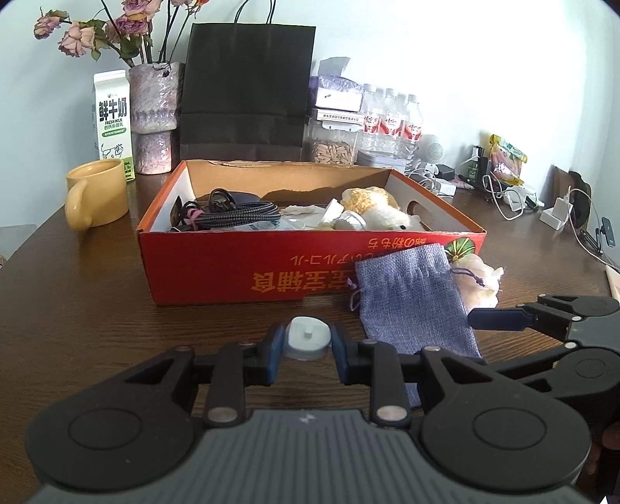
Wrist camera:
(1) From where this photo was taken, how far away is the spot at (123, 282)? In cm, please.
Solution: 24.7 cm.
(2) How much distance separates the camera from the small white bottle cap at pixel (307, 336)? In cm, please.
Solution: 13.8 cm.
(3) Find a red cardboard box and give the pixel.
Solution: (247, 267)
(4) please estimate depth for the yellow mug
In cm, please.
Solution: 31.2 cm.
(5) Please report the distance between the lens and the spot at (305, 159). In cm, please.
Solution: 61.6 cm.
